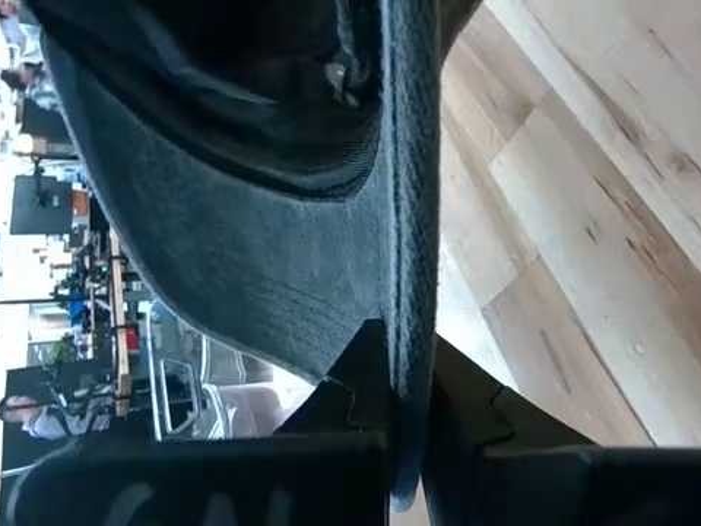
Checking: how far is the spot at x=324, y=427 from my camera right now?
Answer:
6 cm
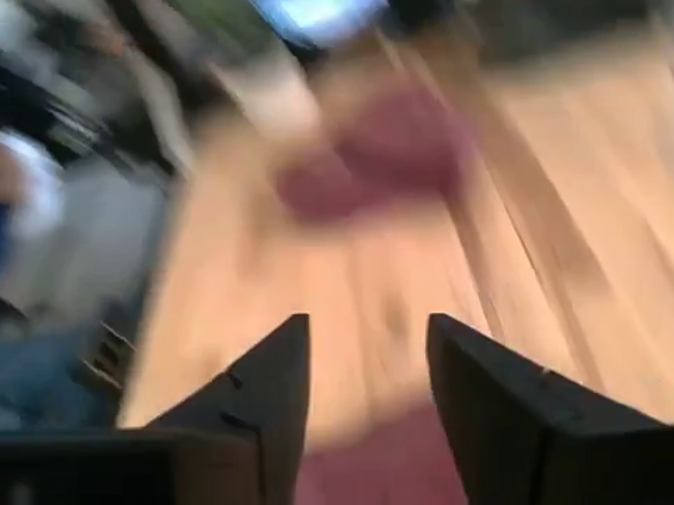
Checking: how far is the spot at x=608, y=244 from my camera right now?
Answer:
33 cm
